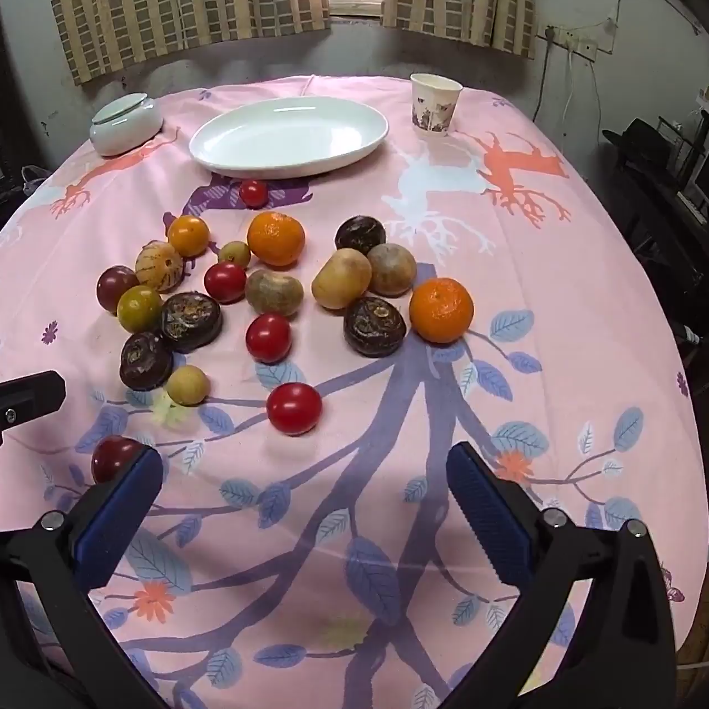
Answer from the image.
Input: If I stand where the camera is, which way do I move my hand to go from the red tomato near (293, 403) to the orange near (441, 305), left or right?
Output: right
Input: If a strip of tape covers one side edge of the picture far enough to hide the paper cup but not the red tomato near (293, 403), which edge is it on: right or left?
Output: right
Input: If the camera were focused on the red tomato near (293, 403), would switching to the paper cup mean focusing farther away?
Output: yes
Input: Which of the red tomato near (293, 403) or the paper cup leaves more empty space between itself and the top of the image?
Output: the red tomato
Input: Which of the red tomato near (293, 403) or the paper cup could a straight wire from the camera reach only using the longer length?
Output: the paper cup
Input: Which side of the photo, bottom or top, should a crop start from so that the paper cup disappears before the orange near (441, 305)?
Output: top
